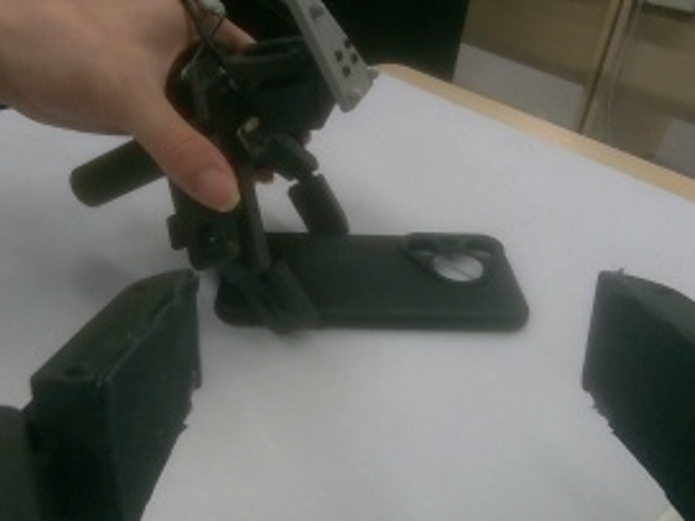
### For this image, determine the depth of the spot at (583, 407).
25.1 cm

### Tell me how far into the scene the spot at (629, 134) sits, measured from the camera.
167.5 cm

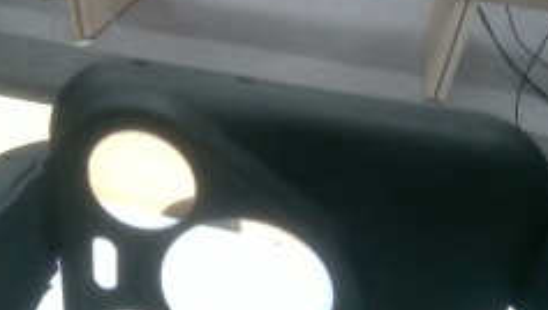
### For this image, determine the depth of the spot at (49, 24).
174.6 cm

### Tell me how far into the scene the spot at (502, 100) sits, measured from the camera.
165.5 cm

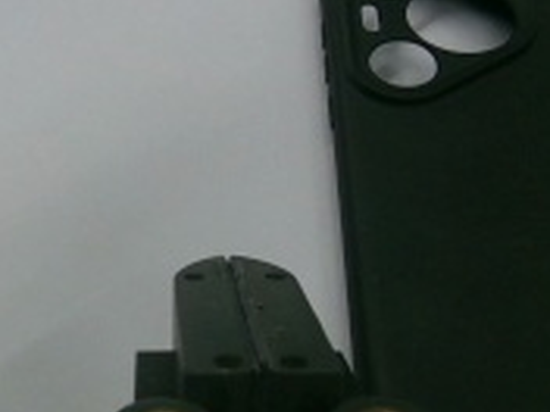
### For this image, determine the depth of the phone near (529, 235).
16.5 cm

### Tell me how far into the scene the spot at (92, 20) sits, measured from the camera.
21.1 cm

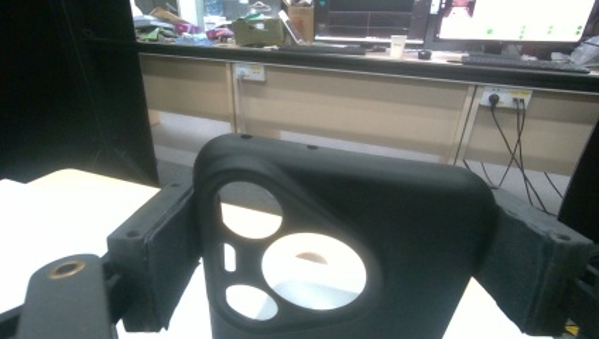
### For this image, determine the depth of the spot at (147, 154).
143.5 cm

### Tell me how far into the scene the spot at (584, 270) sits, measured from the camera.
6.7 cm

